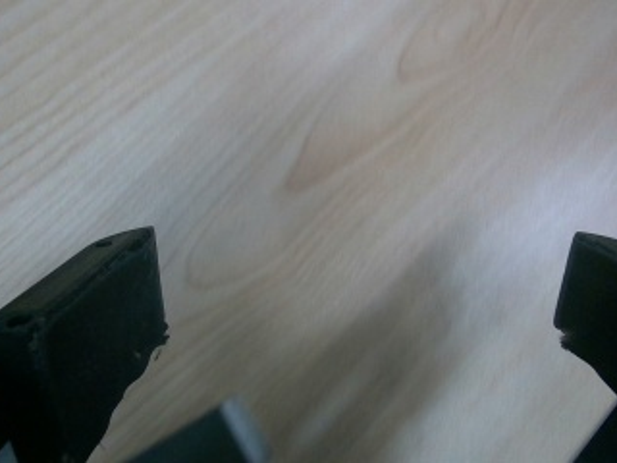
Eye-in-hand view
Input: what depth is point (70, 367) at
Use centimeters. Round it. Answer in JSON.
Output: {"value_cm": 6}
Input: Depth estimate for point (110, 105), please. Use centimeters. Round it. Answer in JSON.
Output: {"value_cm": 14}
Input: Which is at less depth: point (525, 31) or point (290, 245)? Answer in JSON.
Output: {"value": "point (290, 245)"}
